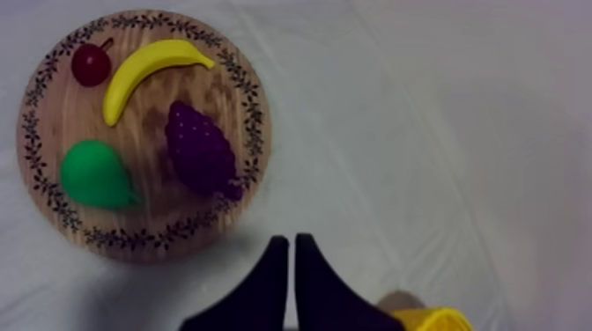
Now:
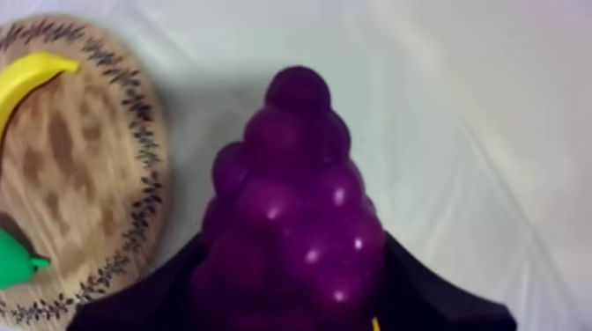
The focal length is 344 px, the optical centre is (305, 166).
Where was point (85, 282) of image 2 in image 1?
[171, 224]
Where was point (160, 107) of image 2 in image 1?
[267, 115]
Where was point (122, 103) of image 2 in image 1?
[242, 104]
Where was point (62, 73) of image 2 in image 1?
[196, 65]
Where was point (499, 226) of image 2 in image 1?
[475, 274]
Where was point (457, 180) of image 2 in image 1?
[449, 229]
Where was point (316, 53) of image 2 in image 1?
[372, 114]
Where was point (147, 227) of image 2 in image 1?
[239, 196]
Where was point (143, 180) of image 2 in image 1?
[246, 162]
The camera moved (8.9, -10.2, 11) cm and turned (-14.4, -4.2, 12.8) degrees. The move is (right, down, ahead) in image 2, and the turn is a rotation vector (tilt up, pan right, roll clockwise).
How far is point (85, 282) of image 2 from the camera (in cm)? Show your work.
Same point in image 1: (171, 224)
Lens distortion: too large to triangulate
Depth by eye ≈ 24.8 cm
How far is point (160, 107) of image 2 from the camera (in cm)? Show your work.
Same point in image 1: (267, 115)
Lens distortion: too large to triangulate
Depth by eye ≈ 27.9 cm
